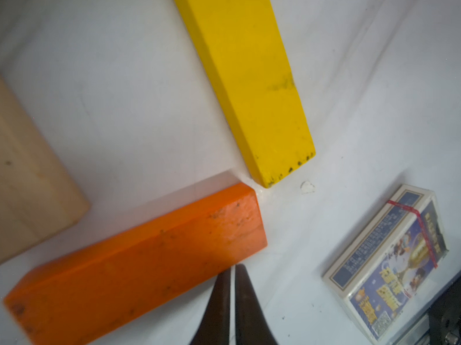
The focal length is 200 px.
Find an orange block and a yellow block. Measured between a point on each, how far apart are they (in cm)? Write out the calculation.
Orange block: at (93, 289), depth: about 6.8 cm
Yellow block: at (231, 24), depth: about 6.8 cm
Gap across the image: about 9.8 cm
Depth gap = 6.8 - 6.8 = 0.0 cm
Total distance = sqrt(gap across the image^2 + depth gap^2) = sqrt(9.8^2 + 0.0^2) = 9.8 cm
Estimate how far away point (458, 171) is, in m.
0.168
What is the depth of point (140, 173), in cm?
7.8
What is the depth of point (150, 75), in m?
0.073
